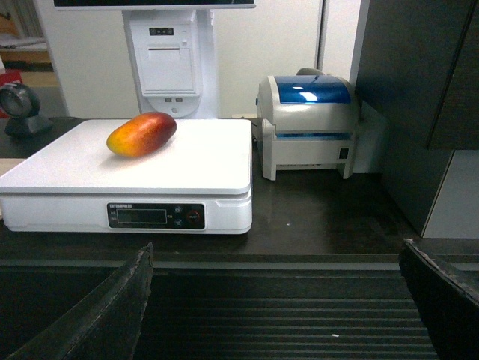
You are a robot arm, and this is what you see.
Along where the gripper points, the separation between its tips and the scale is 31 centimetres.
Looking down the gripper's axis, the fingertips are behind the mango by 35 centimetres.
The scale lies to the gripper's left.
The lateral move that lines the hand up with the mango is 17 centimetres to the left.
